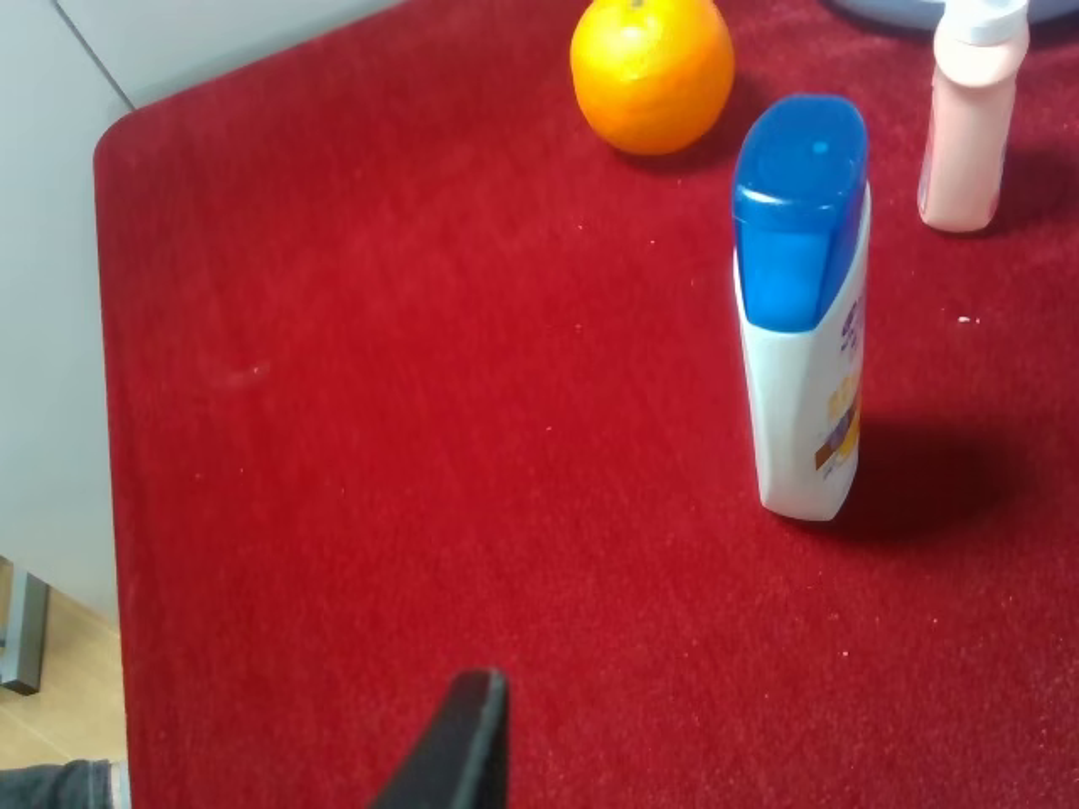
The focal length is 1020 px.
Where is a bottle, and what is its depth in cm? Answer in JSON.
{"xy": [799, 203], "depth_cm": 24.6}
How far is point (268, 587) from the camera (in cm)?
39.8
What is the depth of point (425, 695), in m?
0.360
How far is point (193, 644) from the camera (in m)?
0.394
